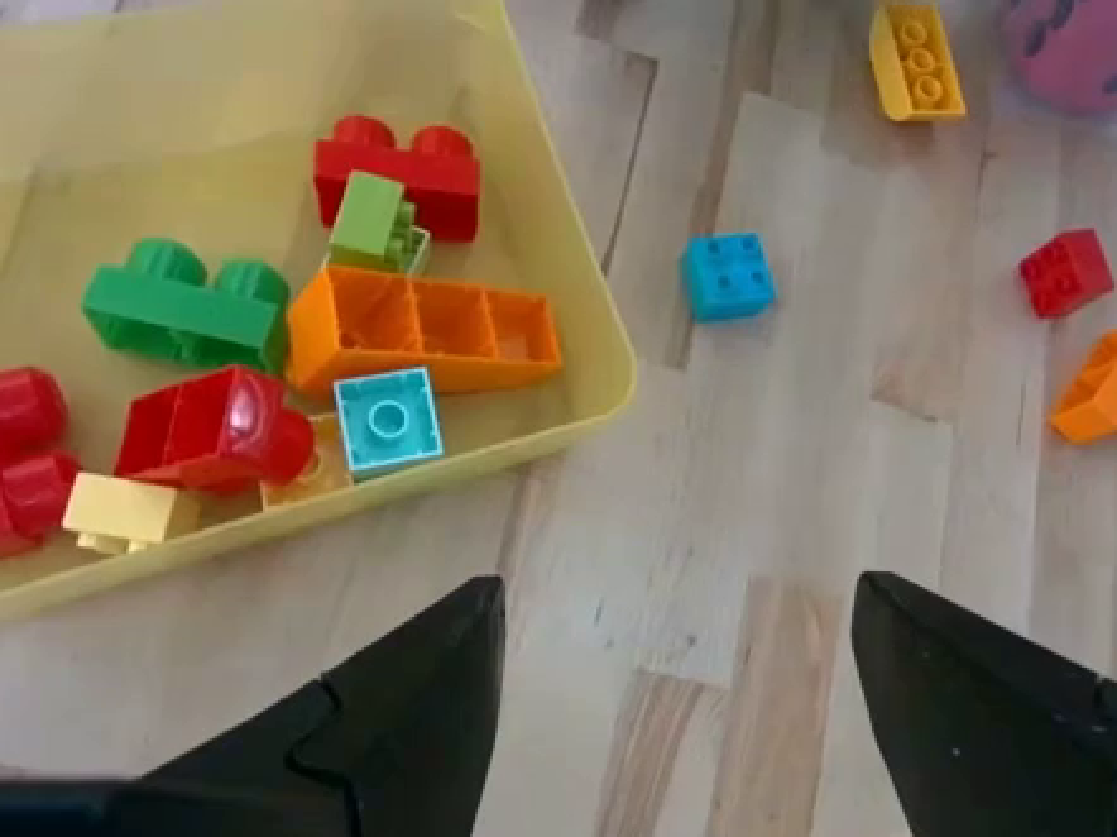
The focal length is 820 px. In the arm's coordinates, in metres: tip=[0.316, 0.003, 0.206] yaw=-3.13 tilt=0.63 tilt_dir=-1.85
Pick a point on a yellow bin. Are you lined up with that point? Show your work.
Yellow bin: pixel (8, 150)
Going straight down, the gripper lands at: (526, 650)
Error right in the picture ~ -0.210 m
Error up in the picture ~ 0.190 m
Picture right, in the arm's axes = (cos(yaw), sin(yaw)) = (cos(-3.13), sin(-3.13)) = (-1.000, -0.012)
Picture up, in the arm's axes = (-sin(yaw), cos(yaw)) = (0.012, -1.000)
Move = error right * picture right + error up * picture up = -0.210 * (-1.000, -0.012) + 0.190 * (0.012, -1.000) = (0.212, -0.187) m
Goal = tip + move = (0.316, 0.003) + (0.212, -0.187) = (0.528, -0.184) m
Distance to move = sqrt(0.212**2 + (-0.187)**2) = 0.283 m
Lined up (within 0.02 m)? 0.283 >= 0.02, so no
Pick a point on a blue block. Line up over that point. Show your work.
Blue block: pixel (726, 279)
Going straight down, the gripper lands at: (526, 650)
Error right in the picture ~ 0.081 m
Error up in the picture ~ 0.157 m
Picture right, in the arm's axes = (cos(yaw), sin(yaw)) = (cos(-3.13), sin(-3.13)) = (-1.000, -0.012)
Picture up, in the arm's axes = (-sin(yaw), cos(yaw)) = (0.012, -1.000)
Move = error right * picture right + error up * picture up = 0.081 * (-1.000, -0.012) + 0.157 * (0.012, -1.000) = (-0.079, -0.158) m
Goal = tip + move = (0.316, 0.003) + (-0.079, -0.158) = (0.237, -0.155) m
Distance to move = sqrt((-0.079)**2 + (-0.158)**2) = 0.177 m
Lined up to begin with (within 0.02 m)? 0.177 >= 0.02, so no
